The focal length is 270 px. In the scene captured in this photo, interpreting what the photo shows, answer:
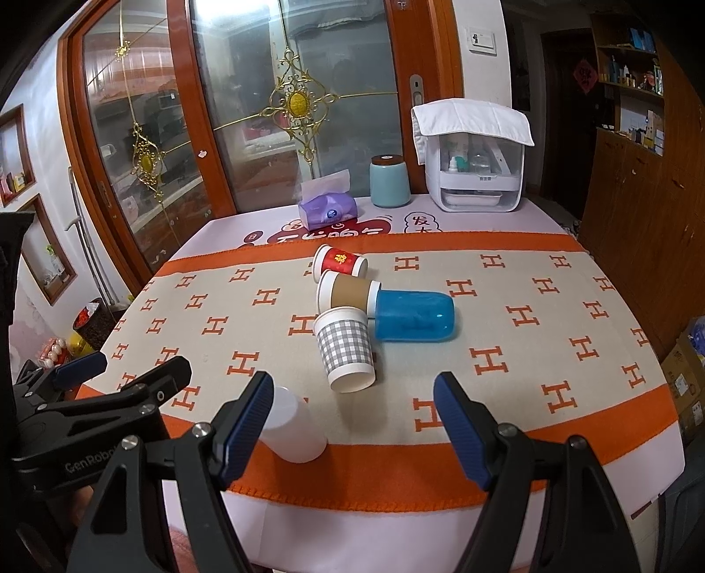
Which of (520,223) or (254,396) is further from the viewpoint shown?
(520,223)

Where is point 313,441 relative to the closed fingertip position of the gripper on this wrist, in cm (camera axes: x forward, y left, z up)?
(10.7, 4.1, -9.8)

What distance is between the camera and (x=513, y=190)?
0.569m

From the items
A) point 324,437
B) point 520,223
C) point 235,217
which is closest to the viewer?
point 324,437

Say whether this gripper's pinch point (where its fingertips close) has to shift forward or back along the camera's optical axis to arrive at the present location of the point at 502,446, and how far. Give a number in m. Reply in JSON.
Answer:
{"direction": "back", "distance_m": 0.060}

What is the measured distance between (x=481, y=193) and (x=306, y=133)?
53.7cm

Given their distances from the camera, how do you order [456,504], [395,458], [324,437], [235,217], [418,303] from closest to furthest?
[456,504]
[395,458]
[324,437]
[418,303]
[235,217]

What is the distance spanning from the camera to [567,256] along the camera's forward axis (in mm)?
454

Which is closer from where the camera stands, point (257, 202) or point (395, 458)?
point (395, 458)

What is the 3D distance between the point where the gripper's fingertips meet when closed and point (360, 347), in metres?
0.170

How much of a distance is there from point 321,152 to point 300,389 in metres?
0.715

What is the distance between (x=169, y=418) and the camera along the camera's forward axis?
0.298 metres

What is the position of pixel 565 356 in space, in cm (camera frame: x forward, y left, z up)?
(29.2, -30.1, -7.5)

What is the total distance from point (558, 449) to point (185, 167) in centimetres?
115.5

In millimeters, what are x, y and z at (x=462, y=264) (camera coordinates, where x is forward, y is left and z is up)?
(474, -205, 73)

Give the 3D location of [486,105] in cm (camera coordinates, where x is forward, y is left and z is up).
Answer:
(46.1, -32.2, 48.0)

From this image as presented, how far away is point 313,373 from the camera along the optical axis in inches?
13.44

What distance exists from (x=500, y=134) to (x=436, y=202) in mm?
260

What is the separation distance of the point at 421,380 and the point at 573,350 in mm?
240

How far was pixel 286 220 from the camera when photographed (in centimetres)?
73.1

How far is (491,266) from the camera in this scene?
1.504 ft

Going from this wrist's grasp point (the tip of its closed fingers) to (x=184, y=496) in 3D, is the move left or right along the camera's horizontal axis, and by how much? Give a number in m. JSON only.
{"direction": "left", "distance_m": 0.045}

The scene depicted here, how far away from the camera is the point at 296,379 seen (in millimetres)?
337

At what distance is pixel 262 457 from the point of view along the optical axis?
0.259 metres

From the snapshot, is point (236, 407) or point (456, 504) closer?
point (236, 407)

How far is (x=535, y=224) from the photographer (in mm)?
566

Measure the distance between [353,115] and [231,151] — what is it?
1.347ft
